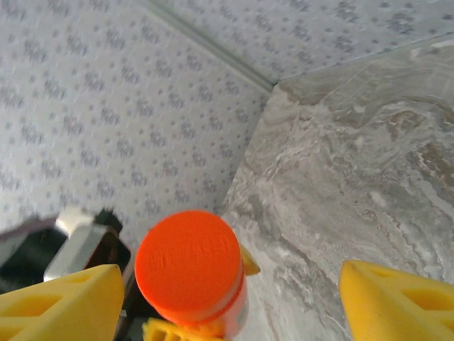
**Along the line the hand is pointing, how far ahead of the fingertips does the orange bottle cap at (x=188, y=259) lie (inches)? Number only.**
1.2

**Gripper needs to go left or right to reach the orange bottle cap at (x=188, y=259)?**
left

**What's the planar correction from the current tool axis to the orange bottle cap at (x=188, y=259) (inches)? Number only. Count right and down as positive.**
[-0.8, 0.8]

